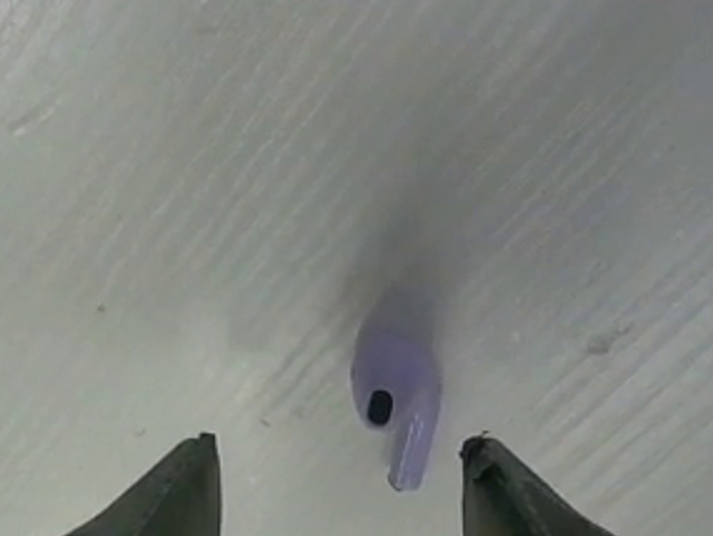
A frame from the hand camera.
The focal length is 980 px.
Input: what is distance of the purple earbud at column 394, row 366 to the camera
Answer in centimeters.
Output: 16.5
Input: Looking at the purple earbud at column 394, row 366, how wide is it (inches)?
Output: 0.6
